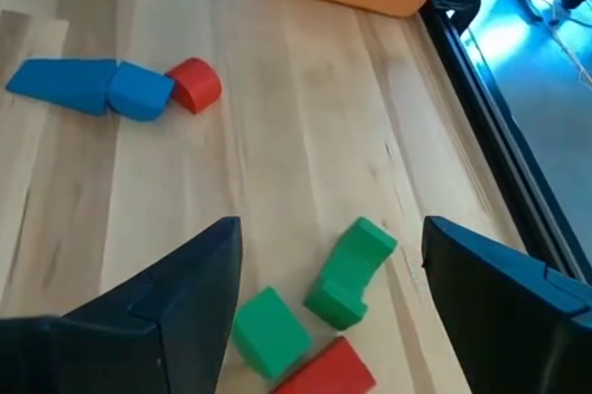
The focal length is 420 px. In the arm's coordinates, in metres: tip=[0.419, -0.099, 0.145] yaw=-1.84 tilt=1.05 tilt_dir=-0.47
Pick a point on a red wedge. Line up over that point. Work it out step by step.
Red wedge: at (331, 367)
Spot straight below the gripper: (220, 363)
Offset right in the picture: about 0.056 m
Offset up in the picture: about -0.002 m
Picture right, in the arm's axes = (cos(yaw), sin(yaw)) = (cos(-1.84), sin(-1.84)) = (-0.266, -0.964)
Picture up, in the arm's axes = (-sin(yaw), cos(yaw)) = (0.964, -0.266)
Move = offset right * picture right + offset up * picture up = 0.056 * (-0.266, -0.964) + (-0.002) * (0.964, -0.266) = (-0.017, -0.053) m
New position = tip + move = (0.419, -0.099) + (-0.017, -0.053) = (0.402, -0.152) m
Distance to move = sqrt((-0.017)^2 + (-0.053)^2) = 0.056 m
Lined up before the move (within 0.02 m)? 0.056 >= 0.02, so no
